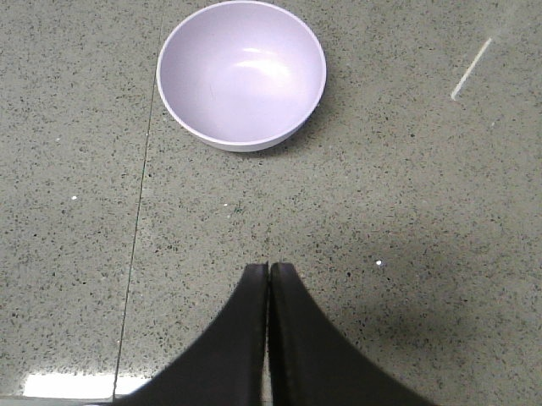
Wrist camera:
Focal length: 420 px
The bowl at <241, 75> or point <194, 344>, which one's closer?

Point <194, 344>.

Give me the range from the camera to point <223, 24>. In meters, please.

0.363 m.

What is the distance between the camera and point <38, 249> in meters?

0.341 m.

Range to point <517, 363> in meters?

0.314 m.

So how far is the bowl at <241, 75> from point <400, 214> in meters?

0.186 m.

